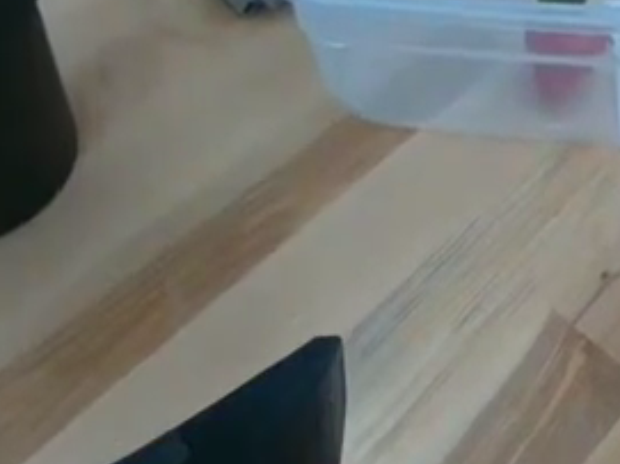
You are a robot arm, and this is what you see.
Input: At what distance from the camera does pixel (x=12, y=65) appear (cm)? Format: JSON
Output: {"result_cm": 24.7}
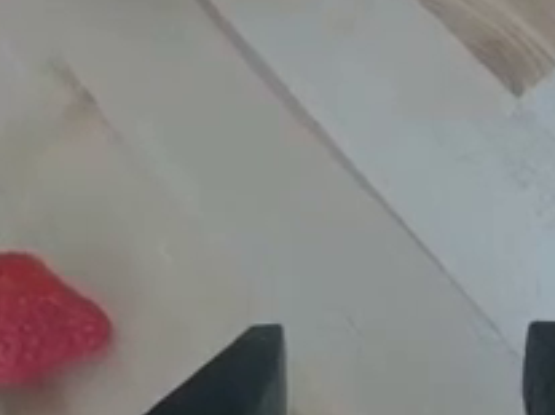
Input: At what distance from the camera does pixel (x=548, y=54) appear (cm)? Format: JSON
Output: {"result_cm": 22.5}
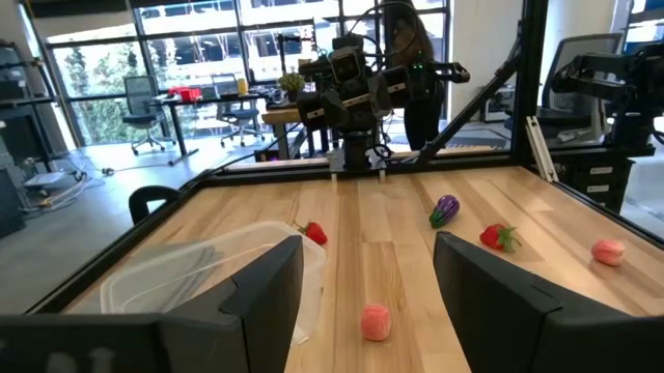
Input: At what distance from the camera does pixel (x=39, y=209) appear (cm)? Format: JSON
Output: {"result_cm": 335.1}
